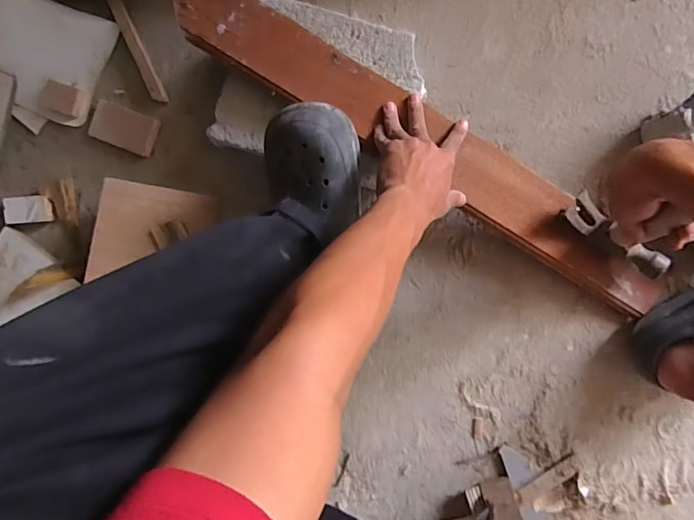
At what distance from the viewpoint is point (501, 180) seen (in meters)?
0.572

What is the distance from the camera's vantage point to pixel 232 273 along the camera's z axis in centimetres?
40.7

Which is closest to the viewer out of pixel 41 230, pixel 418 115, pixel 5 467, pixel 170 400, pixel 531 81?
pixel 5 467

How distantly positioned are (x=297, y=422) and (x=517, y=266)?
480 mm

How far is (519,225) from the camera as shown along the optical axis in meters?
0.579

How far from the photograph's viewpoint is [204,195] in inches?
27.02

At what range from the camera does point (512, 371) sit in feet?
2.147

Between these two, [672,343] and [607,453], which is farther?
[607,453]

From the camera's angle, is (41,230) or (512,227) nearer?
(512,227)

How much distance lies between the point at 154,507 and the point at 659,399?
651 mm

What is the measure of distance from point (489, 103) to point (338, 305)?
18.23 inches

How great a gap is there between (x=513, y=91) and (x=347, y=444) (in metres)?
0.537

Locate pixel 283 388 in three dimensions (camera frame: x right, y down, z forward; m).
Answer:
(-0.031, 0.062, 0.238)

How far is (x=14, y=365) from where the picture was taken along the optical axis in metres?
0.228

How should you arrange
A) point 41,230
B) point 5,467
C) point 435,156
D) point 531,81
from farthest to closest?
point 41,230 > point 531,81 > point 435,156 > point 5,467

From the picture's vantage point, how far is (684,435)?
63.7 cm

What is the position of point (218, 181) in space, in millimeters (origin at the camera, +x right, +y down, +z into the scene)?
(-186, -116, 673)

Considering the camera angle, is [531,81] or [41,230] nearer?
[531,81]

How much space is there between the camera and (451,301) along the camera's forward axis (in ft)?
2.150

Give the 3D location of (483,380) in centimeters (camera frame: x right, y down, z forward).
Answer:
(18.5, 16.0, 66.2)

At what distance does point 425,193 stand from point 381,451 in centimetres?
40.1

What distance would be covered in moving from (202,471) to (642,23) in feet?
2.302

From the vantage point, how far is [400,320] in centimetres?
66.7
